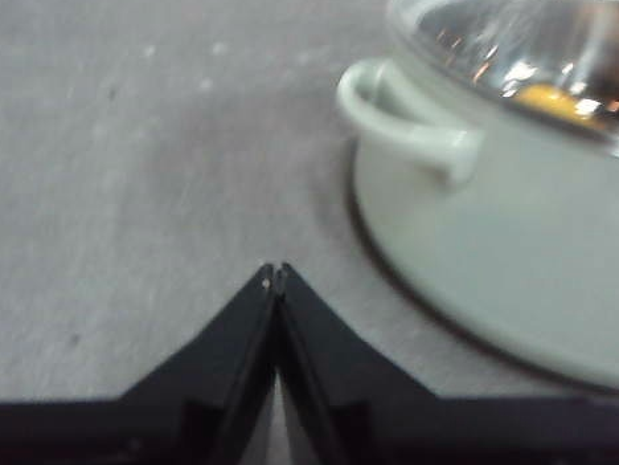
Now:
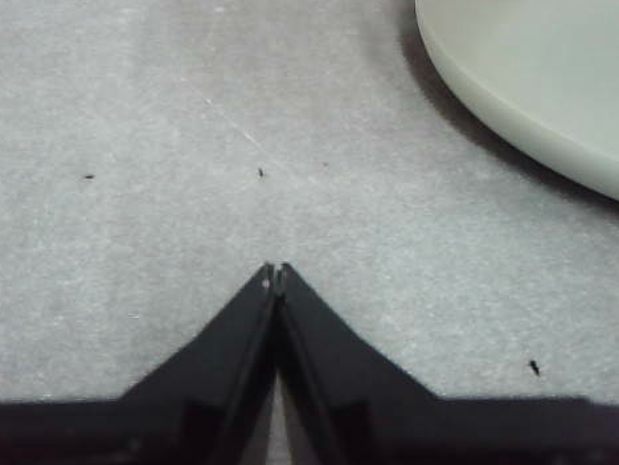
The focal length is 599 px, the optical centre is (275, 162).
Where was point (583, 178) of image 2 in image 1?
[492, 338]
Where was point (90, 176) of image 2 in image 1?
[77, 340]
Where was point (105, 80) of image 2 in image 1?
[90, 244]
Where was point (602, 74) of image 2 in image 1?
[494, 262]
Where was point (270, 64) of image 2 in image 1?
[235, 225]
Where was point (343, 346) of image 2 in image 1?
on the gripper
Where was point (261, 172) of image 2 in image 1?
hidden
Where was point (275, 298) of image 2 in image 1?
on the gripper
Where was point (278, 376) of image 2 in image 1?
on the gripper
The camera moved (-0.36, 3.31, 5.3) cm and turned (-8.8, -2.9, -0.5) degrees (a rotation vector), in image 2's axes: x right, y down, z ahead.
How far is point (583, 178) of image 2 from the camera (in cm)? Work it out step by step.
In image 1: (492, 338)
Lens distortion: small
Without the rotation = (492, 338) rotated by (8.8, 2.9, 0.5) degrees = (518, 246)
Parallax in y = 246 − 178 = 68 px
Pixels from centre = 246 − 162 = 84 px
Depth = (focal length × move down − pixels from centre × move ahead) ÷ parallax = (599 × 3.31 − 84 × 5.3) ÷ 68 = (1982.69 − 445.2) ÷ 68 = 1537.49 ÷ 68 = 22.6 cm
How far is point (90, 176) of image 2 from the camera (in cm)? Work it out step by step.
In image 1: (77, 340)
Lens distortion: small
Without the rotation = (77, 340) rotated by (8.8, 2.9, 0.5) degrees = (115, 240)
Parallax in y = 240 − 176 = 64 px
Pixels from centre = 240 − 162 = 78 px
Depth = (focal length × move down − pixels from centre × move ahead) ÷ parallax = (599 × 3.31 − 78 × 5.3) ÷ 64 = (1982.69 − 413.4) ÷ 64 = 1569.29 ÷ 64 = 24.5 cm
